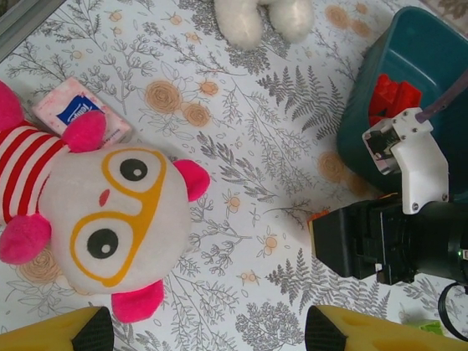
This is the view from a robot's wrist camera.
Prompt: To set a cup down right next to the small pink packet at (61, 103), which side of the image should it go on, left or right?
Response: Left.

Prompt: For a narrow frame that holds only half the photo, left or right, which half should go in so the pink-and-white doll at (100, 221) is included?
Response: Left.

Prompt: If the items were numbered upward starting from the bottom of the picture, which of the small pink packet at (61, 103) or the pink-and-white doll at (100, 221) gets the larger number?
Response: The small pink packet.

